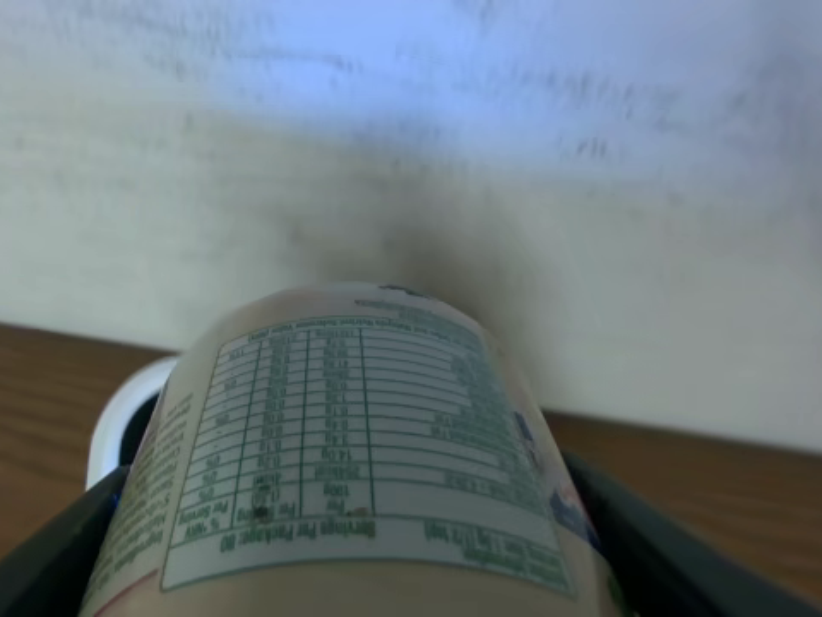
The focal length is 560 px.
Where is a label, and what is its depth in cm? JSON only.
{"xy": [362, 461], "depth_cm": 6.4}
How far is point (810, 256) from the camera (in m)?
0.16
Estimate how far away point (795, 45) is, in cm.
11.8
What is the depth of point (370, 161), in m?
0.15
